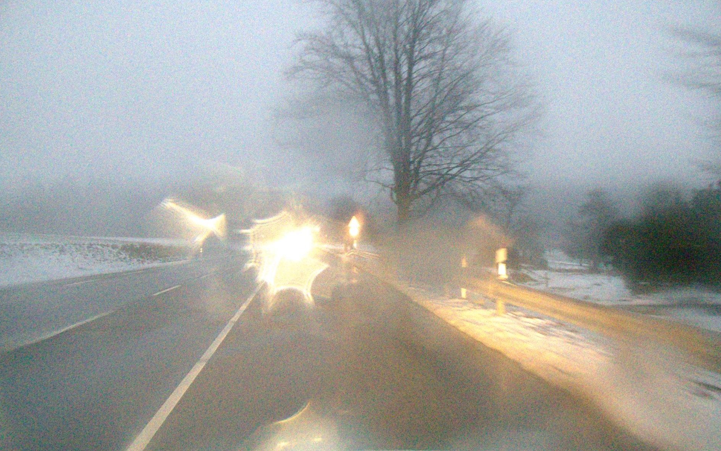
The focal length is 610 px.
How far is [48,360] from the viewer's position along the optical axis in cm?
787

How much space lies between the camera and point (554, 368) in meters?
6.76

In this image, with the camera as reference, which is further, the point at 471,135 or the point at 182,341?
the point at 471,135

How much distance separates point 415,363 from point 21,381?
4358mm

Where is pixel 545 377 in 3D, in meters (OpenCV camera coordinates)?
(2.02, 1.58, 6.69)

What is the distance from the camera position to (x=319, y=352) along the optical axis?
8.04 metres

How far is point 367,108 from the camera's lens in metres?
28.2

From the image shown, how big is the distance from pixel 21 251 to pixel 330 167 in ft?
51.5

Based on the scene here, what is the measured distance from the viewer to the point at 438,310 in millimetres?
12138

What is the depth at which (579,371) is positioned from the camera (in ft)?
21.5

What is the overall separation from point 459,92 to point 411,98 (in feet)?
20.2

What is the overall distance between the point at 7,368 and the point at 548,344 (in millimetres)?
6660

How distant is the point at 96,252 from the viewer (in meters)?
36.2

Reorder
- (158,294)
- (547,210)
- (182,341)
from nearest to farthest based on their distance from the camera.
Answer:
(182,341) → (547,210) → (158,294)

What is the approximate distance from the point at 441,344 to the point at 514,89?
64.4ft

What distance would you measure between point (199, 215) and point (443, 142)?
22440 millimetres

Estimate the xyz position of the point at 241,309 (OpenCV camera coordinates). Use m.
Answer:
(-2.46, 1.65, 12.70)

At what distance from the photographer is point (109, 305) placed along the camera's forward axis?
14029 millimetres

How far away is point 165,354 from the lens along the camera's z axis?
8044mm

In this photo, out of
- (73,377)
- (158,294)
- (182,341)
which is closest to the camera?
(73,377)

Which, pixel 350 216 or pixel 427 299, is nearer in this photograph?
pixel 427 299

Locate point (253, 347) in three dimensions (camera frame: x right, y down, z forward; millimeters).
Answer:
(-1455, 1594, 8424)

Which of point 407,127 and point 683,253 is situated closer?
point 683,253
